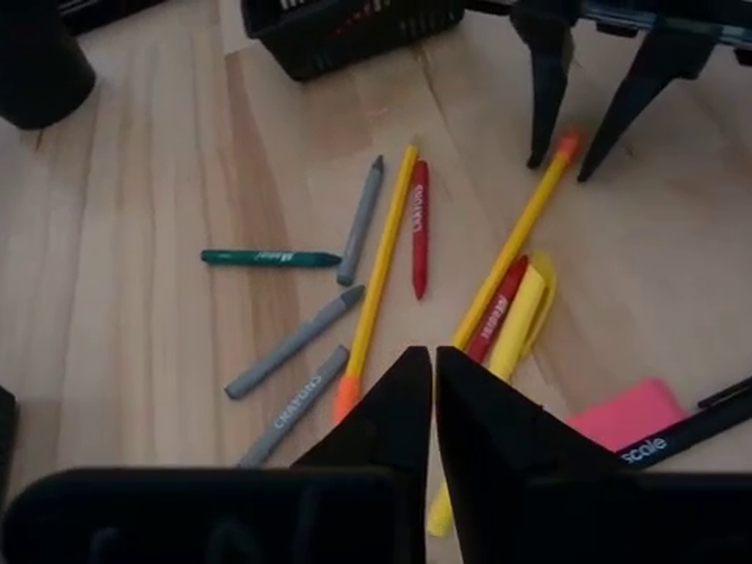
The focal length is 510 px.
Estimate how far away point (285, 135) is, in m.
0.346
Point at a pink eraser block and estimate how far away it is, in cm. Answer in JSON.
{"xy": [629, 417], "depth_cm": 20.9}
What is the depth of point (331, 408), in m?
0.245
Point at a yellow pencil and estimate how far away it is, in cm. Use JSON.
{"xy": [350, 386], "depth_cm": 24.0}
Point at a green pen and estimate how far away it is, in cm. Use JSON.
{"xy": [290, 259], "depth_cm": 28.6}
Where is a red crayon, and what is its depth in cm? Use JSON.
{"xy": [495, 312], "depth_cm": 24.3}
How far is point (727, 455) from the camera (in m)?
0.200
